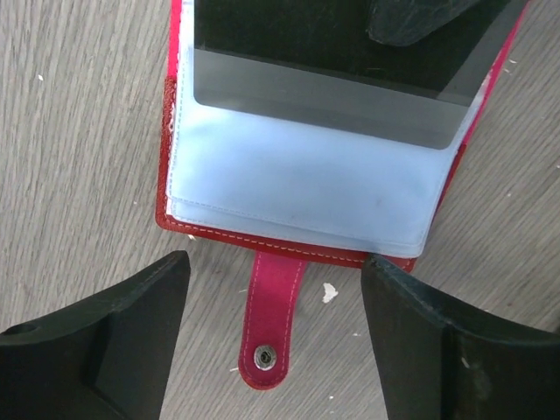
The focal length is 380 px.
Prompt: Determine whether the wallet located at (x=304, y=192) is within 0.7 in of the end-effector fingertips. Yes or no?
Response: no

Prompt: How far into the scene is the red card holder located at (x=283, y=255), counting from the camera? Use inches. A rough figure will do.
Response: 6 in

